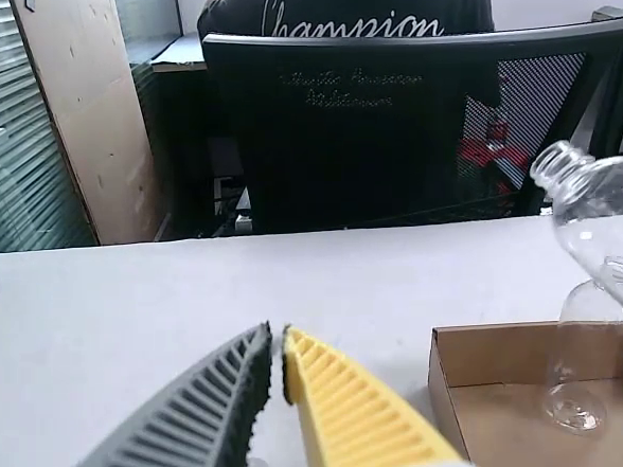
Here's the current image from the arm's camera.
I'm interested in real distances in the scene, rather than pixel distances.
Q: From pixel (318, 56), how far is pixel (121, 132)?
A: 111.0 cm.
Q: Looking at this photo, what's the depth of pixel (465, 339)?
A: 32.5 cm.
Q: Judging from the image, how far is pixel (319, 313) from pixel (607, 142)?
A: 230.4 cm.
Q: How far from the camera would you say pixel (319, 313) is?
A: 42.5 cm.
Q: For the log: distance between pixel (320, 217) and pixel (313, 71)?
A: 24.8 cm.
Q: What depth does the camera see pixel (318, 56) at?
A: 56.8 cm.
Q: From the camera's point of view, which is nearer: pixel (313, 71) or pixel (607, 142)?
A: Pixel (313, 71).
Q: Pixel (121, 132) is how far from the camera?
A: 149.5 cm.
